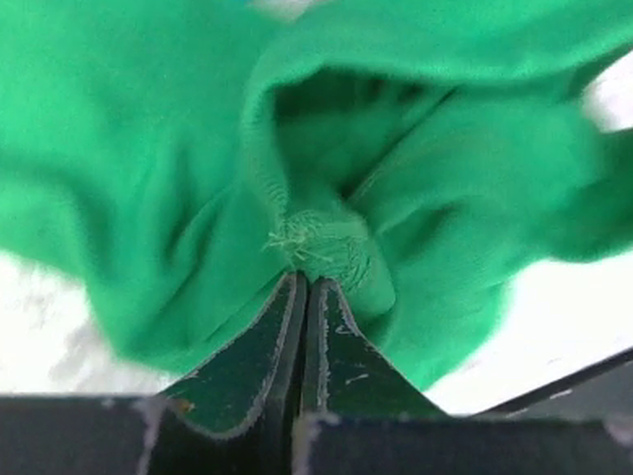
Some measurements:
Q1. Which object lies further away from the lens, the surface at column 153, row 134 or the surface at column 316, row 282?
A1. the surface at column 153, row 134

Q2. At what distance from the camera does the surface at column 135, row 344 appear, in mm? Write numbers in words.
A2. two hundred forty-two millimetres

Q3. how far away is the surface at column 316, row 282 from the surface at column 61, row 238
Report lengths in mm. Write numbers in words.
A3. one hundred forty-one millimetres

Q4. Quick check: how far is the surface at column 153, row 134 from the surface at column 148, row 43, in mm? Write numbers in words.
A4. thirty-five millimetres

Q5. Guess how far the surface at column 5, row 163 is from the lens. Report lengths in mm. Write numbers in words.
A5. two hundred thirty-two millimetres

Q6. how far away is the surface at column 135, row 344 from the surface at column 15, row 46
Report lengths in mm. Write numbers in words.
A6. one hundred seventeen millimetres

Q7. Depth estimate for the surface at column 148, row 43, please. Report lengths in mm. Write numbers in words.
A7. two hundred forty-one millimetres

